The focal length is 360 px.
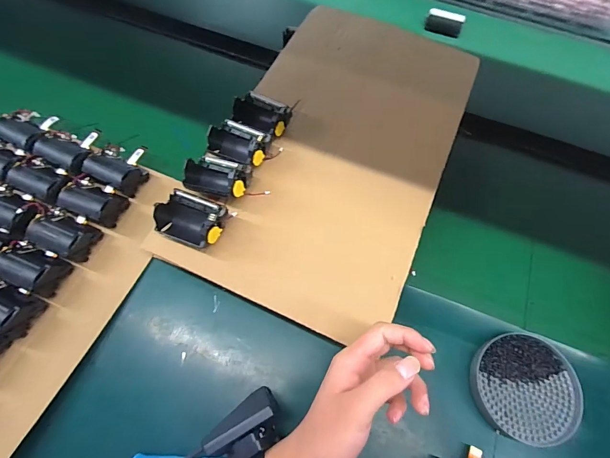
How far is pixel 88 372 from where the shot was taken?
409 millimetres

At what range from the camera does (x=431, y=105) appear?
0.521 m

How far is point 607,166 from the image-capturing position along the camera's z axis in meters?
0.594

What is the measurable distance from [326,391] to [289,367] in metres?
0.114

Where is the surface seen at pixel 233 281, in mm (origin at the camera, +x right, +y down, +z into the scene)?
(-80, 60, 406)

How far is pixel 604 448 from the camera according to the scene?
409 millimetres

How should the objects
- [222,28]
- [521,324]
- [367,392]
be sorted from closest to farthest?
1. [367,392]
2. [521,324]
3. [222,28]

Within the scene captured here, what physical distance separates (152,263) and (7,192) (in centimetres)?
20.2

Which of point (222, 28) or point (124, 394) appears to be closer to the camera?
point (124, 394)

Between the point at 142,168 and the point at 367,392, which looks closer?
the point at 367,392

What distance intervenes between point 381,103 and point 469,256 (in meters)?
0.252

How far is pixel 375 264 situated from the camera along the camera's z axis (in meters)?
0.428

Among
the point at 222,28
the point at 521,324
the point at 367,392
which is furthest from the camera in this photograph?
the point at 222,28

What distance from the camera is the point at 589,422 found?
0.419m

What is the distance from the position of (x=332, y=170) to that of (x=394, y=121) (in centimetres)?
12.0

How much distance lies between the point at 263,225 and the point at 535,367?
35.7 centimetres

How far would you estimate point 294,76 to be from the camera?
1.821 ft

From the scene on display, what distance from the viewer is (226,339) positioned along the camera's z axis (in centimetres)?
42.6

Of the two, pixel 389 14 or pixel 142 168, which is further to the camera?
pixel 389 14

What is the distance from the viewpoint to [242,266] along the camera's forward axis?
0.417 metres

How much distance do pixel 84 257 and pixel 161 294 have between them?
108 millimetres

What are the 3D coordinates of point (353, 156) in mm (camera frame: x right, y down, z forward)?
(66, -97, 486)

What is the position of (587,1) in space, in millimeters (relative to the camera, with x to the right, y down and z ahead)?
(545, -439, 695)
